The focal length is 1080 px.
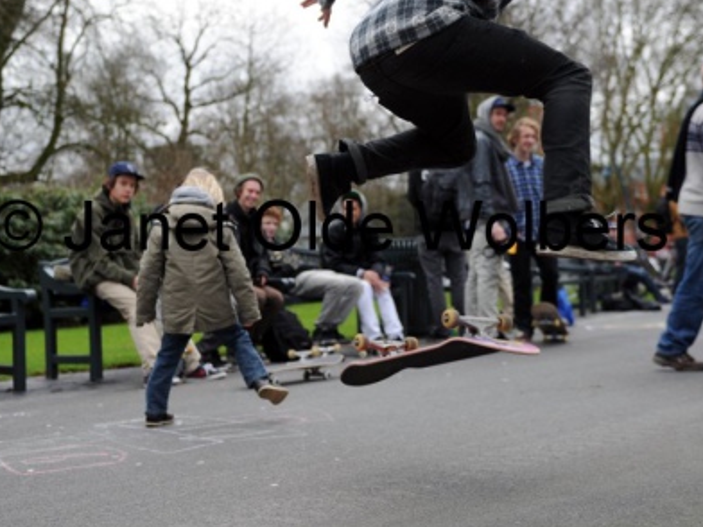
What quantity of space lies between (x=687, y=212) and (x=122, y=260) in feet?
15.6

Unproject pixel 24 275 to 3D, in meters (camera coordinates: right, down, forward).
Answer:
(-4.74, 0.17, 15.50)

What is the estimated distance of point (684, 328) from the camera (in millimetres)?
8499

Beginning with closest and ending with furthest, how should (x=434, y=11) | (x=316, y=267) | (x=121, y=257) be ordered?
1. (x=434, y=11)
2. (x=121, y=257)
3. (x=316, y=267)

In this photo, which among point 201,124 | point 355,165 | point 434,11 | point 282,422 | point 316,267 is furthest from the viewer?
point 201,124

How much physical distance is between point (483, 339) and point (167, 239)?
9.03 ft

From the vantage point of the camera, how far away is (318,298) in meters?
10.3

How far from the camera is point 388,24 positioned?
398 cm

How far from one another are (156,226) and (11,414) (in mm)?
1599

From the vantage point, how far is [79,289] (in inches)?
371

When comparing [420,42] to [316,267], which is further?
[316,267]

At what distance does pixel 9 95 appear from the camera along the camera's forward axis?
79.6 feet

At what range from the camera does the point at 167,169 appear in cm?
3087

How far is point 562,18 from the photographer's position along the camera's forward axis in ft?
98.3

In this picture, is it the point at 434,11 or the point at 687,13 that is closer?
the point at 434,11

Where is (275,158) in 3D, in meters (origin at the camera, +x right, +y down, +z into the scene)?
(-2.81, -3.87, 39.50)

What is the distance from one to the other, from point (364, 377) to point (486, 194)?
5.22 m

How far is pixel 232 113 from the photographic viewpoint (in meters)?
39.4

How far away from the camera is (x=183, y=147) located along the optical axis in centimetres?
3494

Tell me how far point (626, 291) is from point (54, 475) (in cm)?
1421

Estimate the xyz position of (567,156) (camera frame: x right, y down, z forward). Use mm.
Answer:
(815, -404, 4064)

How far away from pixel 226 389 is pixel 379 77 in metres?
4.52

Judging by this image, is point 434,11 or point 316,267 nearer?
point 434,11
